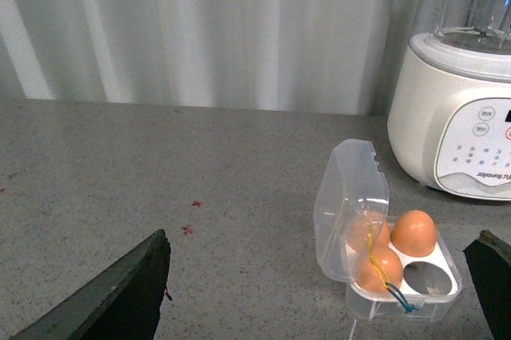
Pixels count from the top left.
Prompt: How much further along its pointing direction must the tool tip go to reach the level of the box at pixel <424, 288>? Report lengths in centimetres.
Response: 13.2

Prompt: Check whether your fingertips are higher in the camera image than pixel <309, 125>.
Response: no

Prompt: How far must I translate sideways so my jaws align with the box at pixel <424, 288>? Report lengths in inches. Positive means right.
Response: 4.1

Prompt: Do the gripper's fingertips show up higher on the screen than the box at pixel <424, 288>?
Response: yes

